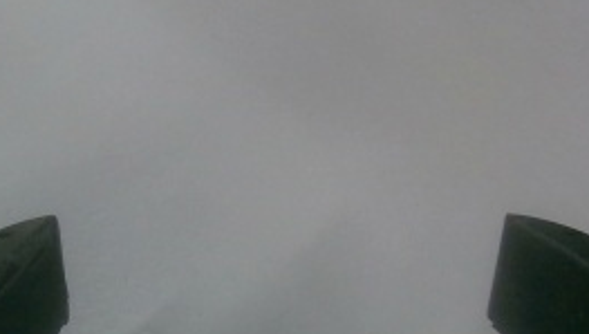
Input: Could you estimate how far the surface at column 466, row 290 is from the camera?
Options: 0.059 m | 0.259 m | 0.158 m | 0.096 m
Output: 0.158 m
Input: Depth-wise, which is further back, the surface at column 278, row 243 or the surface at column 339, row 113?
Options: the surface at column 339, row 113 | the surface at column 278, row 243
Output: the surface at column 339, row 113
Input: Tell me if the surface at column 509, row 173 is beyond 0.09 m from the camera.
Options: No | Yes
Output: Yes
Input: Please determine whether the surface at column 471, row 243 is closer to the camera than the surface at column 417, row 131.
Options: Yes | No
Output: Yes
